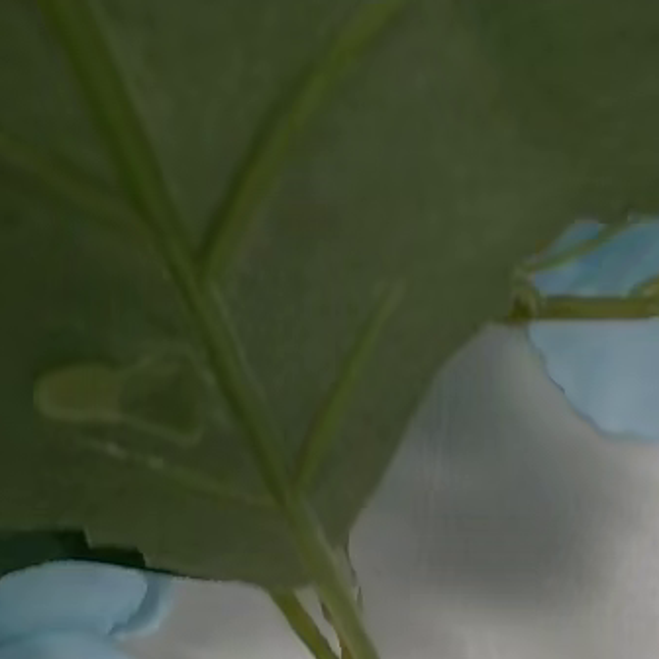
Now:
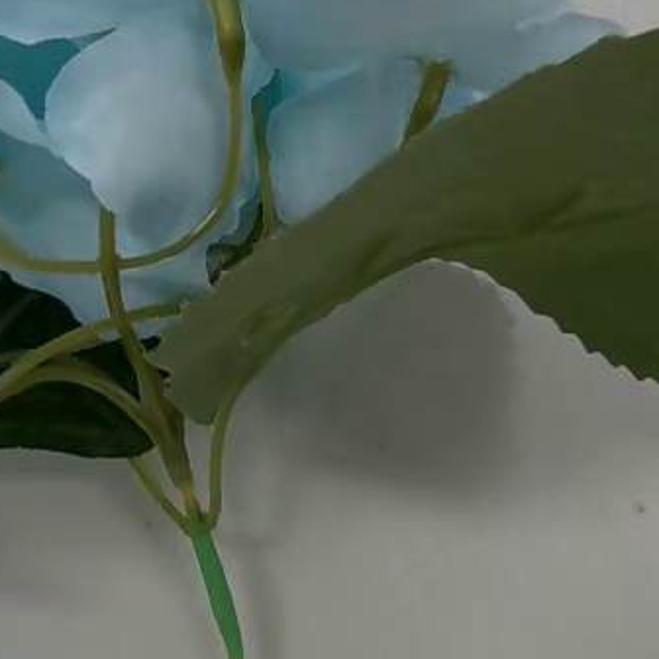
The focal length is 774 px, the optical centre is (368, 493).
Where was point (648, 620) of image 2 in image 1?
out of view
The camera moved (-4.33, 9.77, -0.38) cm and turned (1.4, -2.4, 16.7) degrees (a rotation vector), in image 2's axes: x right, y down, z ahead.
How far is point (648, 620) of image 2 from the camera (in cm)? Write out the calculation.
Match in image 1: out of view, so can't triangulate
Depth ~ 15.1 cm
